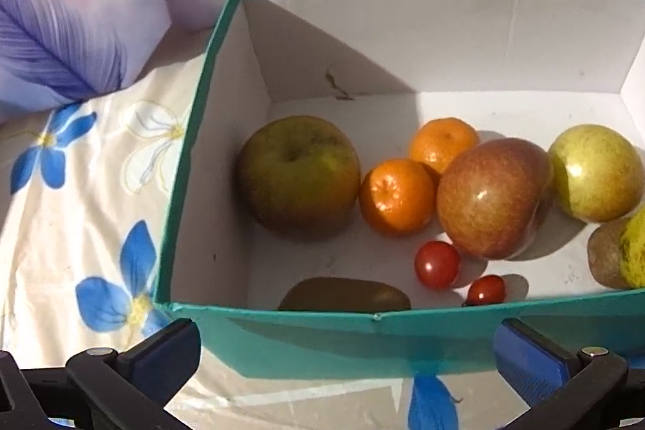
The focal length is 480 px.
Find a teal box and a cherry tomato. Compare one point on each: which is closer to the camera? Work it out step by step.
Teal box: at (517, 50), depth ≈ 30.5 cm
Cherry tomato: at (438, 262), depth ≈ 25.0 cm
Compare the depths: 25.0 < 30.5
Closer: cherry tomato
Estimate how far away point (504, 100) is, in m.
0.332
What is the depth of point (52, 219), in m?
0.315
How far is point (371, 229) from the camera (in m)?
0.285
